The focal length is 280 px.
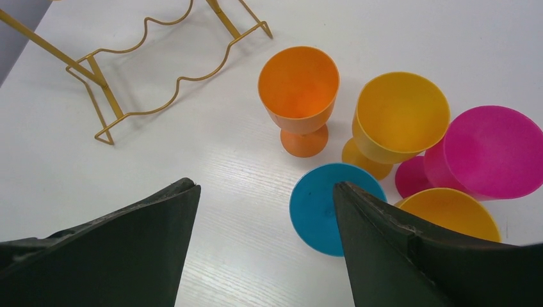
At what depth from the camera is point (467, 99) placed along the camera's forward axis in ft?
1.360

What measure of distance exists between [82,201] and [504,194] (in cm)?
57.0

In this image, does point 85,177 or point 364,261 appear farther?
point 85,177

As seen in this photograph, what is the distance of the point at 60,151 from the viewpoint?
0.498 m

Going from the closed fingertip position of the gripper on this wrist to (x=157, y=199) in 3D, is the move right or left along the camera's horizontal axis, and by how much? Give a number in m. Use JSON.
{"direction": "left", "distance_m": 0.041}

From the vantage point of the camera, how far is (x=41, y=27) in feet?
1.923

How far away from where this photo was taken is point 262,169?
433mm

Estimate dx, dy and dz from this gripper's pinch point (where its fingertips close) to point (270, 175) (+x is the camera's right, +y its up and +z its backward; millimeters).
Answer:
(4, -18, -279)

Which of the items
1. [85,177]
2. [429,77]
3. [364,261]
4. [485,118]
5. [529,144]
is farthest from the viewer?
[85,177]

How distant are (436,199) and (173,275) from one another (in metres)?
0.232

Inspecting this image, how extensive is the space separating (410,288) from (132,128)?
0.508 meters

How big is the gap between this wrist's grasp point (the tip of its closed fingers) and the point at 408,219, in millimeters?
77

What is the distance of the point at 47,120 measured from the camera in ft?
1.707

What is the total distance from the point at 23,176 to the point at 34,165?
1.06 inches

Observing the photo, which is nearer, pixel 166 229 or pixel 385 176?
pixel 166 229

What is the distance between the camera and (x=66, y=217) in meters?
0.461

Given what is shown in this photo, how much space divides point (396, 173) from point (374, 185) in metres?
0.179

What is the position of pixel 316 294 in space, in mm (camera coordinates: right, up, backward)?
(65, -195, -376)

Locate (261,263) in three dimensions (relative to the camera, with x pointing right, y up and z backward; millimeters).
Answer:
(-11, -161, -397)

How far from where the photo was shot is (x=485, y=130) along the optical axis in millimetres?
271

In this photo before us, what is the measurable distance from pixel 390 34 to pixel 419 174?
242 mm

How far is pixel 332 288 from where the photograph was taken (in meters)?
0.376

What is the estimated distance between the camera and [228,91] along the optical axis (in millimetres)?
478

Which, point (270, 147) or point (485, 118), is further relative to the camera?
point (270, 147)

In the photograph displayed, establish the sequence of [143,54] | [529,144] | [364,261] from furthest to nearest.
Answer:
[143,54]
[529,144]
[364,261]

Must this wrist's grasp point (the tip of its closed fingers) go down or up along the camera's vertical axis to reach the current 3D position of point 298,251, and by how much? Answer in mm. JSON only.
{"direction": "down", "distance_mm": 123}

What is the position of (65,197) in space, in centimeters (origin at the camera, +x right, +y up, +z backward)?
(-35.1, -7.9, -47.1)
